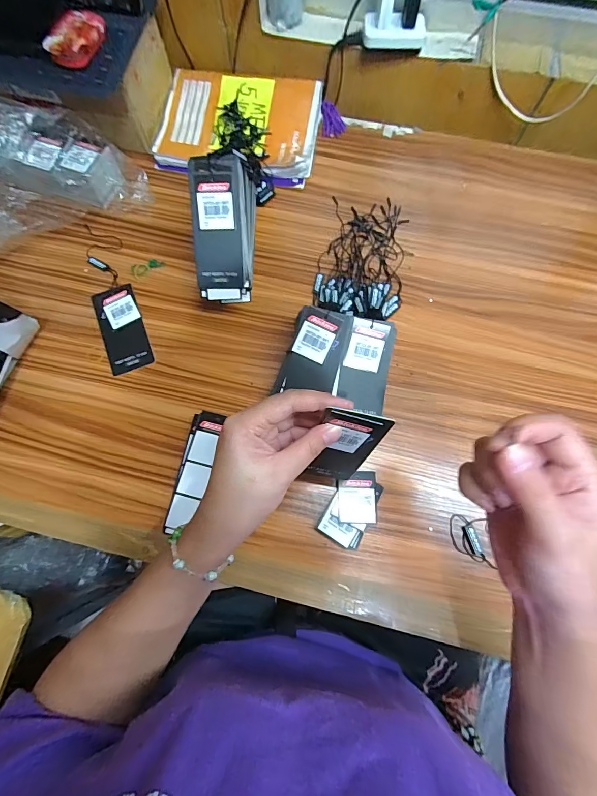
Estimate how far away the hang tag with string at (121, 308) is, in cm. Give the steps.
Opposite edges: (89, 254), (124, 374)
Real size ~ 14.9 cm
Apparent size = sqrt((124 - 89)**2 + (374 - 254)**2) = 125 px
Focal length ~ 370 px
Distance = focal length * real size / apparent size = 370 * 14.9 / 125 = 44.1 cm
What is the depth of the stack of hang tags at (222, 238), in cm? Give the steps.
Opposite edges: (220, 155), (230, 303)
Real size ~ 16.1 cm
Apparent size = sqrt((230 - 220)**2 + (303 - 155)**2) = 148 px
Distance = focal length * real size / apparent size = 370 * 16.1 / 148 = 40.3 cm
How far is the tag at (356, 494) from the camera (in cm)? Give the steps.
Opposite edges: (357, 471), (357, 524)
Real size ~ 5.4 cm
Apparent size = 524 - 471 = 53 px
Distance = focal length * real size / apparent size = 370 * 5.4 / 53 = 37.7 cm
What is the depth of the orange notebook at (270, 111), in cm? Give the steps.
Opposite edges: (163, 113), (316, 136)
Real size ~ 20.5 cm
Apparent size = sqrt((316 - 163)**2 + (136 - 113)**2) = 155 px
Distance = focal length * real size / apparent size = 370 * 20.5 / 155 = 48.9 cm
